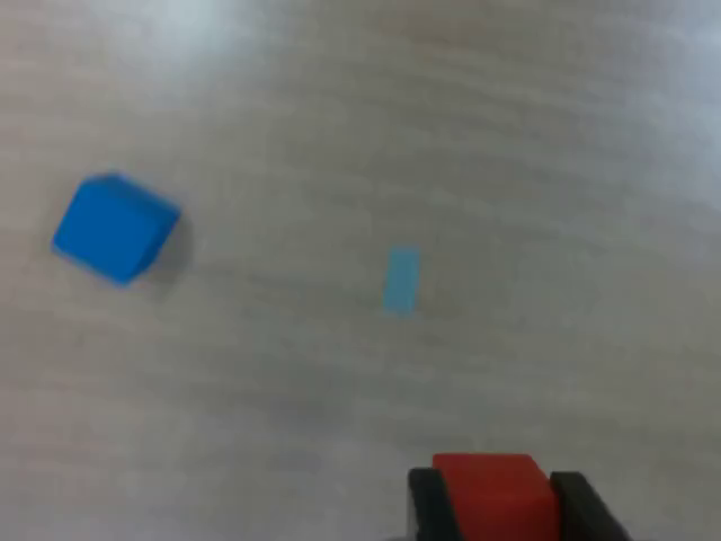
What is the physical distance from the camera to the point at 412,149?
0.23m

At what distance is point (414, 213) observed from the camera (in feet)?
0.76

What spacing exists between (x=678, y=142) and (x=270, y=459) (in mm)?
179

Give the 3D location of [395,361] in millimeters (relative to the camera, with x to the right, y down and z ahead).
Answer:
(13, 32, 246)

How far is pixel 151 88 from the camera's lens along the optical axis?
22.3 centimetres

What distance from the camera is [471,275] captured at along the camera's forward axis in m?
0.24

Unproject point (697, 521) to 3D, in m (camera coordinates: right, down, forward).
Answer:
(0.127, 0.093, 0.261)

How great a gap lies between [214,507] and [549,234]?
0.16m

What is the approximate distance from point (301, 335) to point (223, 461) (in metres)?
0.06

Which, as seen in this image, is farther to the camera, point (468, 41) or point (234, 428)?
point (234, 428)

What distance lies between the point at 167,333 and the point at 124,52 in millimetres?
94

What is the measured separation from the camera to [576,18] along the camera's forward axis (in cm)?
21.8

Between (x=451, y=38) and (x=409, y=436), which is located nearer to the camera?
(x=451, y=38)

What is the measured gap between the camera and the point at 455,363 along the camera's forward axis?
0.807 ft

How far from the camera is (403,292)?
0.24 m

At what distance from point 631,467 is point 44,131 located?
0.773 feet

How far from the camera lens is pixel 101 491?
0.26 metres

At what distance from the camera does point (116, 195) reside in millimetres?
209

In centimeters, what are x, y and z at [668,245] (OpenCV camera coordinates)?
(10.5, -0.9, 23.5)

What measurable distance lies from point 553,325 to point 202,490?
142mm

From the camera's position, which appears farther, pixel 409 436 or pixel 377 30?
pixel 409 436
